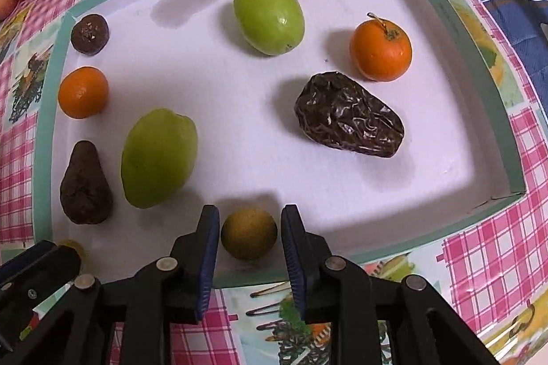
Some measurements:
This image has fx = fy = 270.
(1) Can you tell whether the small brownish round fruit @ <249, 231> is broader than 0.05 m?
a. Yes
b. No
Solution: b
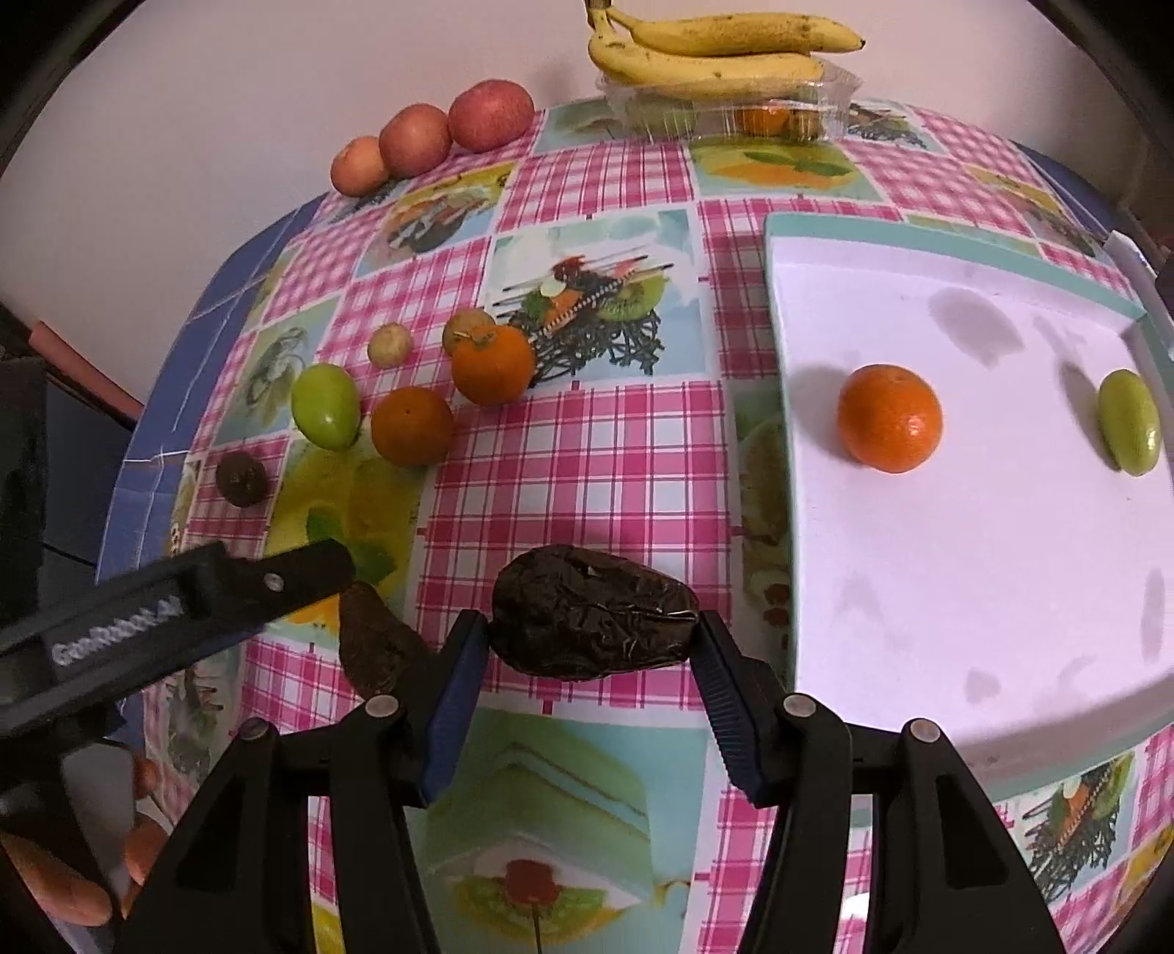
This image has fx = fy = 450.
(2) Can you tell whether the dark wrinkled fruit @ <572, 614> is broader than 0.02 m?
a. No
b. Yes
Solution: b
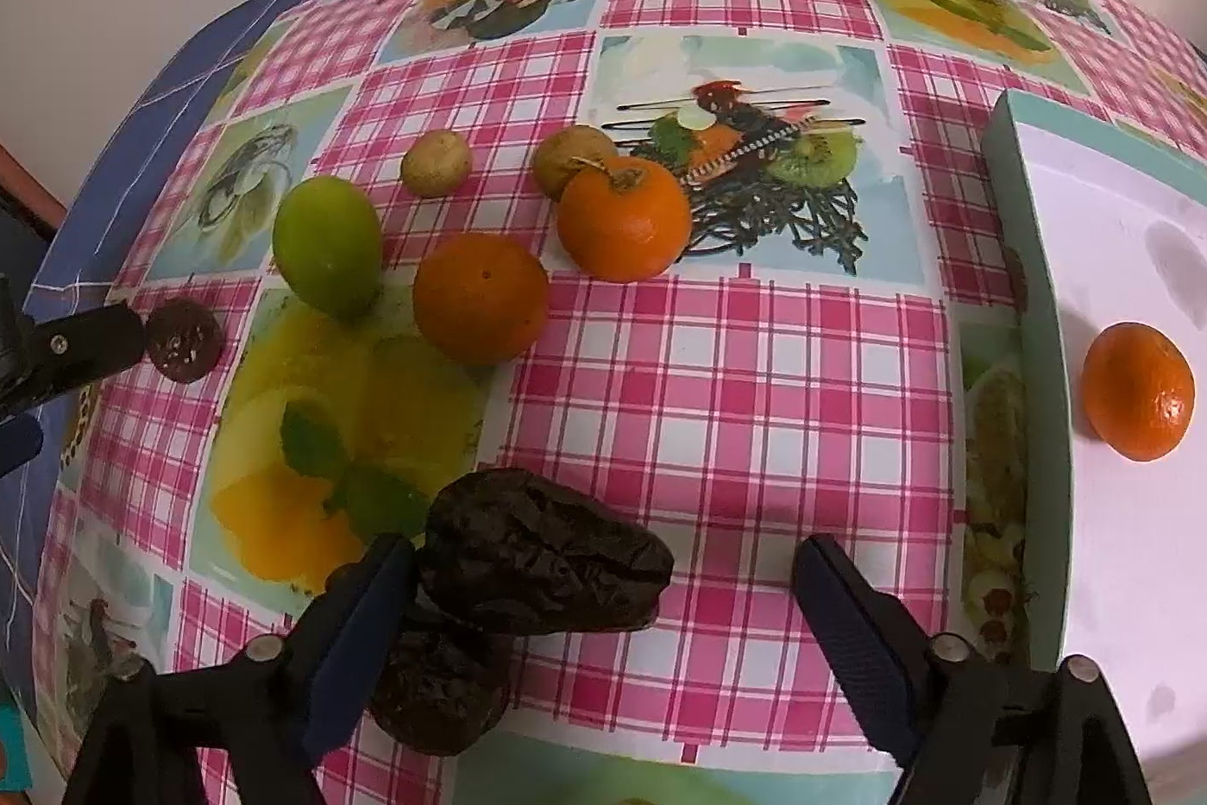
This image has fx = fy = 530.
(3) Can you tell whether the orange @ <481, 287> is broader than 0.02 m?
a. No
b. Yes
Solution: b
